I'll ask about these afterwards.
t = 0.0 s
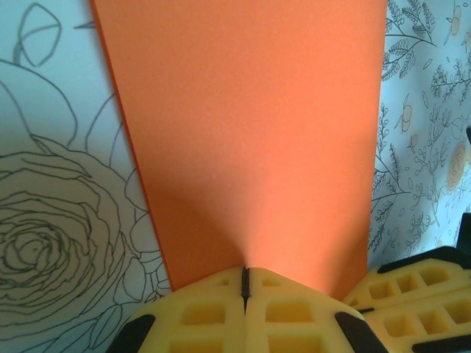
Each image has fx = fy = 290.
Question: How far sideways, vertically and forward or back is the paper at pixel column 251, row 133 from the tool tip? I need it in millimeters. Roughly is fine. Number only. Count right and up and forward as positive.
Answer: [2, 47, 11]

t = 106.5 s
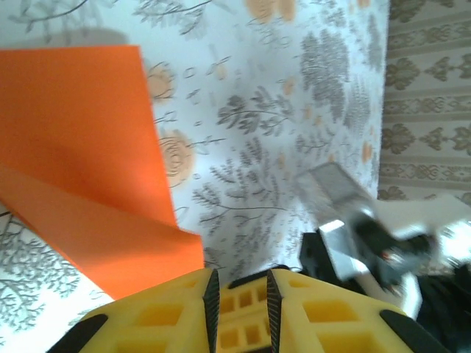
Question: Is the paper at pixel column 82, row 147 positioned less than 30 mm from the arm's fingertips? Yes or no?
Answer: no

